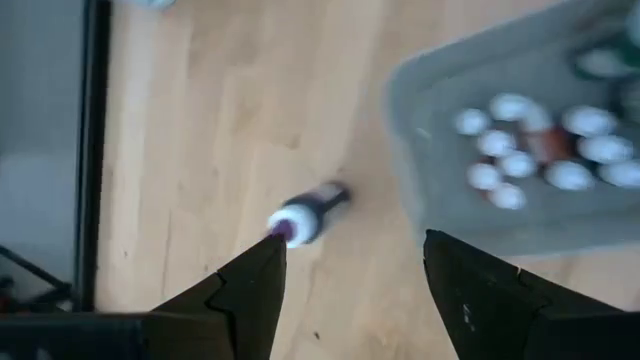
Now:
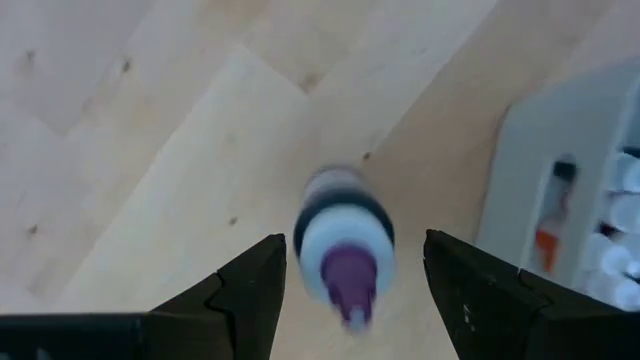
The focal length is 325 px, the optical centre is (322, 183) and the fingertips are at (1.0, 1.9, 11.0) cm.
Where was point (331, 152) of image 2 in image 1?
[318, 176]
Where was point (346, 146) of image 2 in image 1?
[325, 169]
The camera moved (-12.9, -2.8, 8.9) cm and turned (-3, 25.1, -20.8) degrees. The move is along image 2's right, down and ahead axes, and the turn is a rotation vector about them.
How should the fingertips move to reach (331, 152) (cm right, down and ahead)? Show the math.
In image 1: (318, 176)
Lens distortion: small
Corrected for the turn = (318, 176) rotated by (3, -25.1, 20.8) degrees = (175, 128)
Disparity in x = 175 - 331 = -156 px
Pixels from centre = 175 - 322 = -147 px
Depth = (focal length × move right - pixels from centre × move ahead) / disparity = (325 × (-12.9) - (-147) × 8.9) / (-156) = (-4192.5 - (-1308.3)) / (-156) = -2884.2 / (-156) = 18.5 cm
Right of the camera = (x - centre x) × depth / focal length = (331 - 322) × 18.5 / 325 = 0.5 cm
Down from the camera = (y - centre y) × depth / focal length = (152 - 183) × 18.5 / 325 = -1.8 cm
From the fingertips = (right, down, depth) - fingertips = (0.5, -1.8, 18.5) - (1.0, 1.9, 11.0) = (-0.5, -3.7, 7.5) cm
Is that point where the fingertips would close? no
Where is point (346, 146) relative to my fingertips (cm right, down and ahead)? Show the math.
In image 1: (325, 169)
Lens distortion: small
Corrected for the turn = (325, 169) rotated by (3, -25.1, 20.8) degrees = (186, 124)
Disparity in x = 186 - 346 = -160 px
Pixels from centre = 186 - 322 = -136 px
Depth = (focal length × move right - pixels from centre × move ahead) / disparity = (325 × (-12.9) - (-136) × 8.9) / (-160) = (-4192.5 - (-1210.4)) / (-160) = -2982.1 / (-160) = 18.6 cm
Right of the camera = (x - centre x) × depth / focal length = (346 - 322) × 18.6 / 325 = 1.4 cm
Down from the camera = (y - centre y) × depth / focal length = (146 - 183) × 18.6 / 325 = -2.1 cm
From the fingertips = (right, down, depth) - fingertips = (1.4, -2.1, 18.6) - (1.0, 1.9, 11.0) = (0.4, -4.0, 7.6) cm
Is that point where the fingertips would close? no
